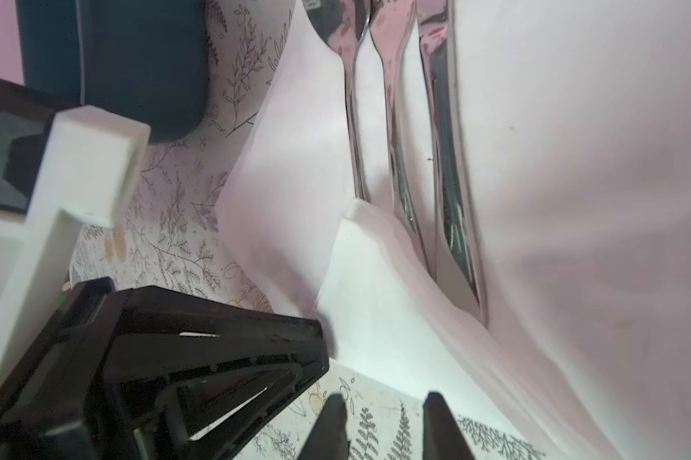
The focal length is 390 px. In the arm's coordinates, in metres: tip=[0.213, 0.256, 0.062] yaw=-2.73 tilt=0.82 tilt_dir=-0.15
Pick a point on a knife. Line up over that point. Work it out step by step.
Knife: pixel (455, 266)
Where the gripper would land: (462, 360)
Error right in the picture ~ -0.008 m
Error up in the picture ~ 0.025 m
Picture right, in the arm's axes = (cos(yaw), sin(yaw)) = (cos(-2.73), sin(-2.73)) = (-0.916, -0.400)
Picture up, in the arm's axes = (-sin(yaw), cos(yaw)) = (0.400, -0.916)
Move = error right * picture right + error up * picture up = -0.008 * (-0.916, -0.400) + 0.025 * (0.400, -0.916) = (0.017, -0.020) m
New position = tip + move = (0.213, 0.256) + (0.017, -0.020) = (0.230, 0.236) m
Distance to move = sqrt(0.017**2 + (-0.020)**2) = 0.026 m
Lined up to begin with (within 0.02 m)? 0.026 >= 0.02, so no
